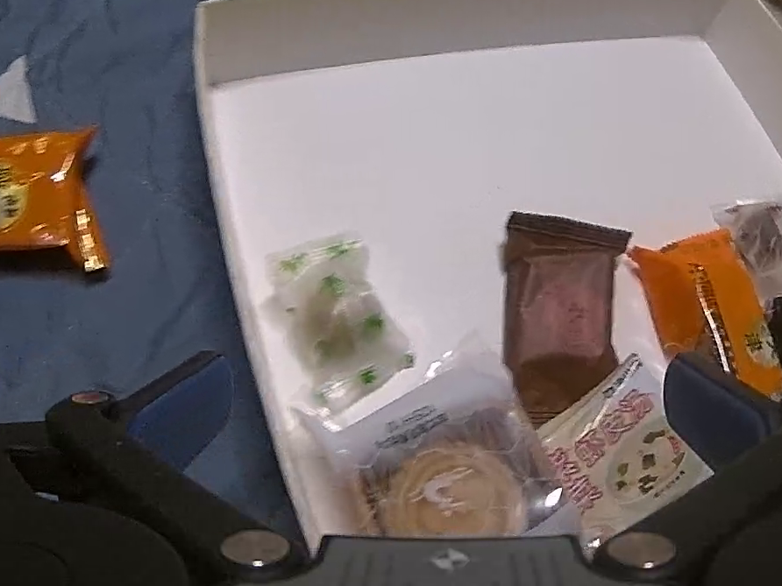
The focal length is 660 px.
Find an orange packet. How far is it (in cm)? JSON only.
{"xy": [700, 292], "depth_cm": 26.5}
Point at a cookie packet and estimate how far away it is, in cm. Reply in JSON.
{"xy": [451, 457], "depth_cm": 20.2}
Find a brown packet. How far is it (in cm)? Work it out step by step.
Position in the image: (559, 264)
Edge pixels: (505, 317), (611, 327)
Size in pixels = sqrt((611 - 505)^2 + (327 - 317)^2) = 106 px
True size: about 4.4 cm
Depth = focal length * true size / size in pixels = 660 * 4.4 / 106 = 27.4 cm
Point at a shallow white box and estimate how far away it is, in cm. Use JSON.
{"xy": [403, 114], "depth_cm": 31.2}
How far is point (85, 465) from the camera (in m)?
0.075
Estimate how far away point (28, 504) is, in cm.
5.9
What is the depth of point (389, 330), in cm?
23.8
